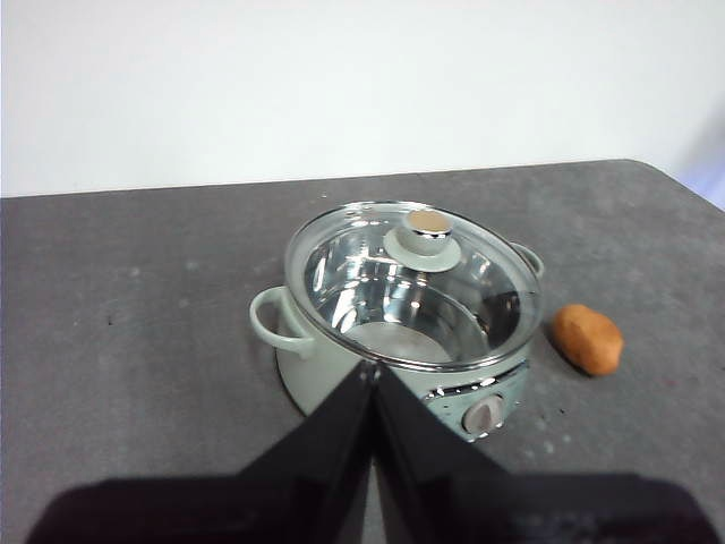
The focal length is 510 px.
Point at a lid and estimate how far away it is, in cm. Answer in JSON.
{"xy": [409, 283], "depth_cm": 57.5}
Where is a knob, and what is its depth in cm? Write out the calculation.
Location: (484, 416)
Edge pixels: (463, 426), (503, 406)
Size in pixels = √((503 - 463)² + (426 - 406)²) = 45 px
Real size ≈ 3.9 cm
Depth = focal length · real size / size in pixels = 510 · 3.9 / 45 = 44.2 cm
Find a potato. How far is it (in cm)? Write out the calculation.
Location: (587, 337)
Edge pixels: (554, 318), (619, 358)
Size in pixels = √((619 - 554)² + (358 - 318)²) = 76 px
Real size ≈ 8.4 cm
Depth = focal length · real size / size in pixels = 510 · 8.4 / 76 = 56.4 cm
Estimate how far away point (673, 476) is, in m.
0.503
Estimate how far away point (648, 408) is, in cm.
56.8
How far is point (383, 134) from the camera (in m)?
0.876
